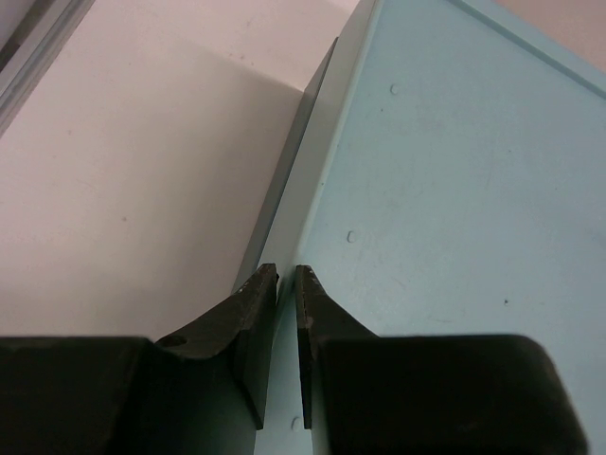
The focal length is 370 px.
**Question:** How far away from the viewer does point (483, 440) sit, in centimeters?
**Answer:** 2.9 centimeters

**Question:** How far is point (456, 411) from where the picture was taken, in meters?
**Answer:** 0.030 meters

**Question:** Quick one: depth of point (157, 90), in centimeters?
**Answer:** 31.1 centimeters

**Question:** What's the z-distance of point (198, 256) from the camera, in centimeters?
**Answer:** 30.1 centimeters

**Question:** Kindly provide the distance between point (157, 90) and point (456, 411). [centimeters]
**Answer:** 34.1 centimeters

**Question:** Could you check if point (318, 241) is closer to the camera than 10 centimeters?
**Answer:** no

